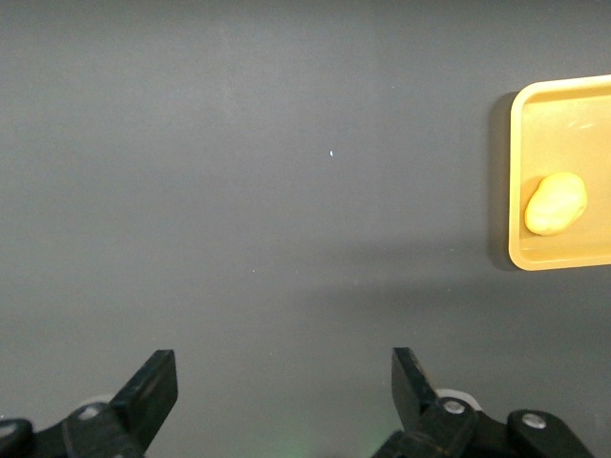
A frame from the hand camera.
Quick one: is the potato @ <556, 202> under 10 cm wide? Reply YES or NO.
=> YES
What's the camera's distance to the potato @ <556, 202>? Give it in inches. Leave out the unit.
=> 19.9
